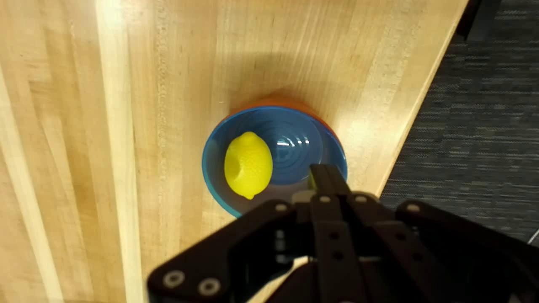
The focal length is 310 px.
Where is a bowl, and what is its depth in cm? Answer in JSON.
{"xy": [290, 143], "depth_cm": 28.9}
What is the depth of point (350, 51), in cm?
25.1
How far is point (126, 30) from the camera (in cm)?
27.1
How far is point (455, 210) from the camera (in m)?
1.51
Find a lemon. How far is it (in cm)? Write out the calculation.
Position in the image: (248, 165)
Endpoints: (230, 142), (265, 188)
Size in the image = √((265 - 230)² + (188 - 142)²) = 58 px
True size ≈ 5.0 cm
Depth = focal length × true size / size in the image = 310 × 5.0 / 58 = 26.7 cm
